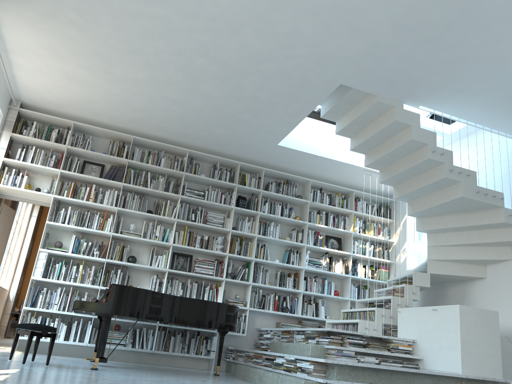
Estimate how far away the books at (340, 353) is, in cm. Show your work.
Opposite edges: (326, 352), (355, 353)
True size ≈ 30.6 cm
Apparent size = √((355 - 326)² + (353 - 352)²) = 29 px
Focal length ≈ 440 px
Depth = focal length × true size / apparent size = 440 × 30.6 / 29 = 464.3 cm
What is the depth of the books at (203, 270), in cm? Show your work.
Opposite edges: (193, 270), (214, 272)
True size ≈ 30.6 cm
Apparent size = √((214 - 193)² + (272 - 270)²) = 21 px
Depth = focal length × true size / apparent size = 440 × 30.6 / 21 = 641.1 cm
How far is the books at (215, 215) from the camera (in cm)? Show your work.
Opposite edges: (207, 214), (224, 216)
True size ≈ 26.2 cm
Apparent size = √((224 - 207)² + (216 - 214)²) = 17 px
Depth = focal length × true size / apparent size = 440 × 26.2 / 17 = 678.1 cm
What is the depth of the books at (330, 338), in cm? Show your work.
Opposite edges: (320, 337), (341, 338)
True size ≈ 22.8 cm
Apparent size = √((341 - 320)² + (338 - 337)²) = 21 px
Depth = focal length × true size / apparent size = 440 × 22.8 / 21 = 477.7 cm
